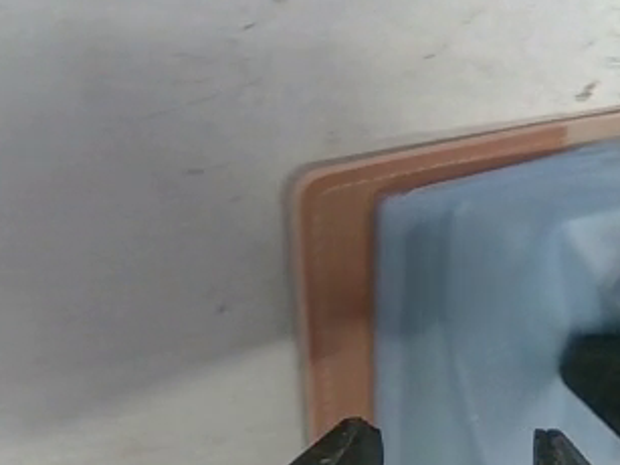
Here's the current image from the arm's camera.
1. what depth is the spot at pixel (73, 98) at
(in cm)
13.9
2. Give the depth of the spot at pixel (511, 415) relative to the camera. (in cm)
19.5
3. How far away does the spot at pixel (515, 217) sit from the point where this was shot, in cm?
17.4
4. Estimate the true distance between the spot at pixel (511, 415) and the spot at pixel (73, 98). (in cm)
11.5
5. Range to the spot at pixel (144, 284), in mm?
155
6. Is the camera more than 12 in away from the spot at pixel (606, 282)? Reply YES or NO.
NO.
